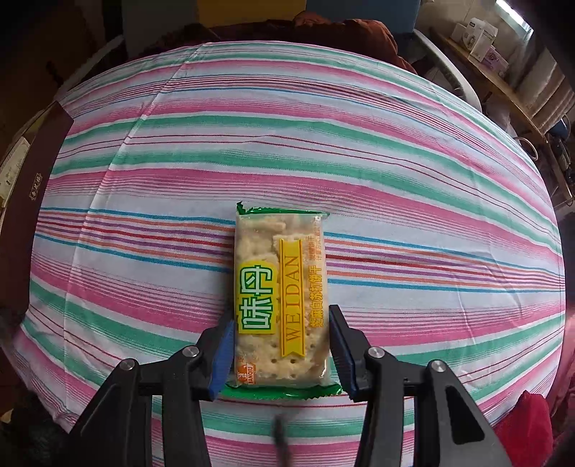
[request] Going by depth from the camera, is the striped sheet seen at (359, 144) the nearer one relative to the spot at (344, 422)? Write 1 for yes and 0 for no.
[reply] 0
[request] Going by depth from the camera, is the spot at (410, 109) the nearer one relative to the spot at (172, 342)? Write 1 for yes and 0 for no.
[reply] 0
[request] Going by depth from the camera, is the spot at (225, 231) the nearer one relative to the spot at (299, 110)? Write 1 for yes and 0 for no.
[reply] 1
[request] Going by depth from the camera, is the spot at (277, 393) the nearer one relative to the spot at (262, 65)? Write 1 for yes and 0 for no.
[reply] 1
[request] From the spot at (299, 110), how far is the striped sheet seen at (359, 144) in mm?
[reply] 64 millimeters.
